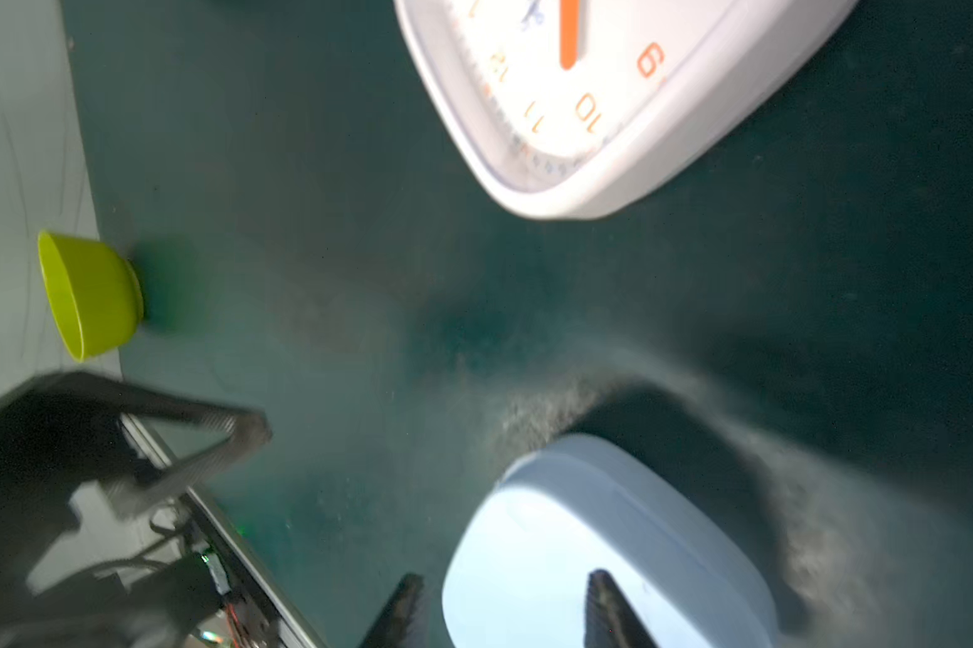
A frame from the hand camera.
- gripper-frame offset to the white alarm clock: right by 2 centimetres, then up by 10 centimetres, then forward by 5 centimetres
